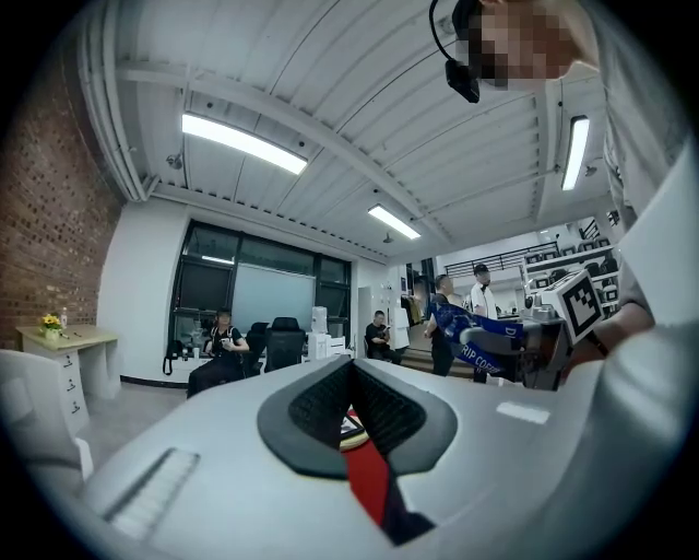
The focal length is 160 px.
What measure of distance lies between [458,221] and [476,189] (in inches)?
37.66

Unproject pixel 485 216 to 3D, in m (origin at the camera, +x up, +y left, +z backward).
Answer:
(1.144, -2.644, -2.531)

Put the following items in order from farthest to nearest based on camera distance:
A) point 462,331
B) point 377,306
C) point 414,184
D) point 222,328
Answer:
point 377,306 > point 414,184 > point 222,328 > point 462,331

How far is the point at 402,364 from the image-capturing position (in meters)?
3.484

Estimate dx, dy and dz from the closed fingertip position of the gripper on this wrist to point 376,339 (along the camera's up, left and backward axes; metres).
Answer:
(-1.104, -0.500, -2.721)

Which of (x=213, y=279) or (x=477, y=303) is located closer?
(x=477, y=303)

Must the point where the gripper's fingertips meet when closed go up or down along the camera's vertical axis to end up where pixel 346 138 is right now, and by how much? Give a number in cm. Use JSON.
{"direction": "up", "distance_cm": 146.7}

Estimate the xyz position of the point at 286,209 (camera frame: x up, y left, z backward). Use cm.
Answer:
(113.4, 105.3, -262.9)

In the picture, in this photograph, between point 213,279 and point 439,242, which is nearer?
point 213,279

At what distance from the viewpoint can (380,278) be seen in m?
4.723

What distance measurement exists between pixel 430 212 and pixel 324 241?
7.140 feet

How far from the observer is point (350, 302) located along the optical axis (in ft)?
13.656

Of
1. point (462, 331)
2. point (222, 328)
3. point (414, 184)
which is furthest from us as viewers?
point (414, 184)

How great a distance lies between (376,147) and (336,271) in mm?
3091

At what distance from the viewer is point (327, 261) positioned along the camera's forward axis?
4.067 meters

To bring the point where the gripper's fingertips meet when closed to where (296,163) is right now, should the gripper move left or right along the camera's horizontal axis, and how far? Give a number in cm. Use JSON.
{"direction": "left", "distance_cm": 49.1}

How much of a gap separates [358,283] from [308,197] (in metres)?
2.409

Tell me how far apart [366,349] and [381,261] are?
2.637 meters

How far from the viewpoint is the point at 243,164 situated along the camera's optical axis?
161.2 cm

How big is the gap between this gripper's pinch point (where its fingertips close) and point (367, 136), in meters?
1.958

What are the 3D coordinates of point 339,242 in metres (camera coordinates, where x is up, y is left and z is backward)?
(0.769, 0.207, -3.765)

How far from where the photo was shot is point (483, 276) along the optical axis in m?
1.875

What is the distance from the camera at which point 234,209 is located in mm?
2313

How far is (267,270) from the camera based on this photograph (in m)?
2.995

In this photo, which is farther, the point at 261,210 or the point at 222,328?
the point at 261,210

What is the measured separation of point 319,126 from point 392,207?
1.724 m

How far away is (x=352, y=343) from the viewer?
3.803m
